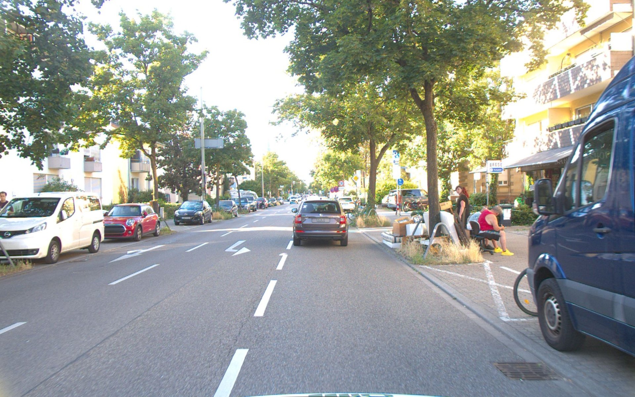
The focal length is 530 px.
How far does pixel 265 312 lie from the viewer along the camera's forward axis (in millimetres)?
7156

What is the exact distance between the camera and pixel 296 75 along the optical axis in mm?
15300

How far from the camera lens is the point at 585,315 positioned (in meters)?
4.79

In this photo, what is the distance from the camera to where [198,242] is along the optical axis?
63.9ft

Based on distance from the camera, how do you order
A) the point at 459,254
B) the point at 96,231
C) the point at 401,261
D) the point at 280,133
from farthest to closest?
the point at 280,133 → the point at 96,231 → the point at 401,261 → the point at 459,254

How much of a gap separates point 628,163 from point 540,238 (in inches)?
69.9

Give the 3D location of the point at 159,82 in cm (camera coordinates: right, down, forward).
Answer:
(-738, -484, 2413)

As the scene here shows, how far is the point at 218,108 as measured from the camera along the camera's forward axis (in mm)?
42091

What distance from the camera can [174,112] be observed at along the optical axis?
24953 millimetres

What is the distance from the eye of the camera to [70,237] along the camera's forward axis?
590 inches

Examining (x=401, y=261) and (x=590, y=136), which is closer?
(x=590, y=136)

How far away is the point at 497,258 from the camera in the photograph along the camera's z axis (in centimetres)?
1250

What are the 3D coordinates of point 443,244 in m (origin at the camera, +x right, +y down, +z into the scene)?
(2.86, 1.12, 12.64)

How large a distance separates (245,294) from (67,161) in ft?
113

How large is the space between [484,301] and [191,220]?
2713 centimetres

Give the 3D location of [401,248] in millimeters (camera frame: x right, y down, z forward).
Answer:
(2200, 1408, 14906)

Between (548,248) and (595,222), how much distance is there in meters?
1.00

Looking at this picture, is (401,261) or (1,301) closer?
(1,301)

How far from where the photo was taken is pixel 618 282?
4235 millimetres

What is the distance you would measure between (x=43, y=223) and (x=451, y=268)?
10.3m

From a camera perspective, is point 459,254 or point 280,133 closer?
point 459,254

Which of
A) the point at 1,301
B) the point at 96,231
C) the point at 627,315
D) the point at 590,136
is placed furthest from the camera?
the point at 96,231

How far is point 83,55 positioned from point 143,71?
14.7 meters
